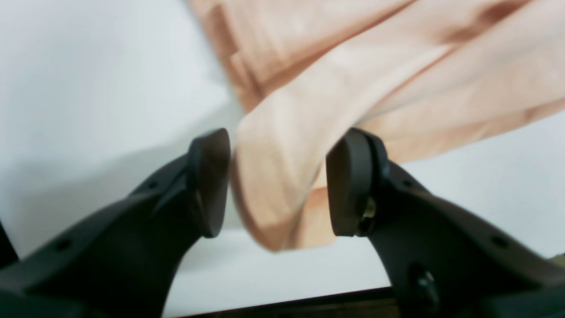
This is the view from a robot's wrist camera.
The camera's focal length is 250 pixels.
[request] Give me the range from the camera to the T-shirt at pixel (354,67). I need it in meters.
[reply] Roughly 0.143 m.
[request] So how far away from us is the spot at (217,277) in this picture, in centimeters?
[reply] Somewhere near 22.7 cm.
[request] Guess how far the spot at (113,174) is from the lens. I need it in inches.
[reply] Around 8.1 in.
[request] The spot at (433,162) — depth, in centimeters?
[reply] 16.0 cm.
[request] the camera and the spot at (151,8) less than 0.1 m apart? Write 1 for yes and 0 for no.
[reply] 0
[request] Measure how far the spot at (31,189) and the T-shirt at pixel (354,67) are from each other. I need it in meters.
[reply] Approximately 0.273 m.
